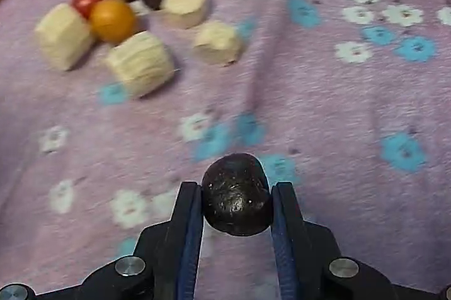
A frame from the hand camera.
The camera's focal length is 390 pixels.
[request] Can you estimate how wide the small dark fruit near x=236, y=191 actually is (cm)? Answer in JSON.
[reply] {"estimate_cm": 2.0}
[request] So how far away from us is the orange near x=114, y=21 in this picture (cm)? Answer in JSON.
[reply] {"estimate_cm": 22.8}
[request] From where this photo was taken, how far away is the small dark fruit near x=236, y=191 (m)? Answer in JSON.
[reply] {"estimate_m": 0.111}
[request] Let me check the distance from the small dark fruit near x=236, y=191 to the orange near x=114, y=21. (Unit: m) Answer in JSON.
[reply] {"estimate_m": 0.157}
